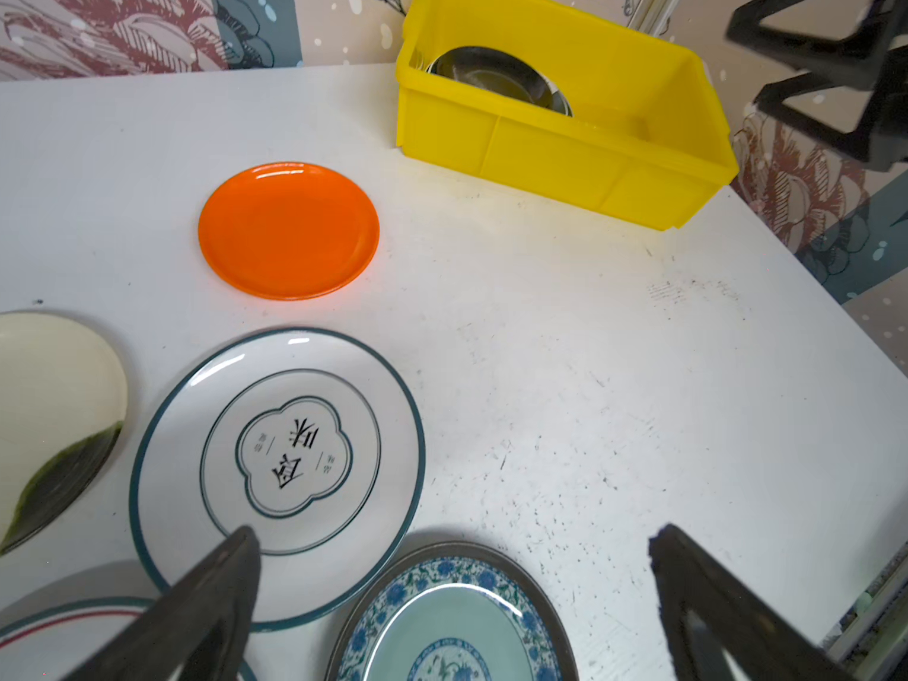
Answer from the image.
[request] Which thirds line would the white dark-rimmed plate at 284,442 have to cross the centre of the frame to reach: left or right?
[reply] Right.
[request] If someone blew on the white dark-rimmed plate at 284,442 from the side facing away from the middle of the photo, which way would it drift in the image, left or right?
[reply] Right.
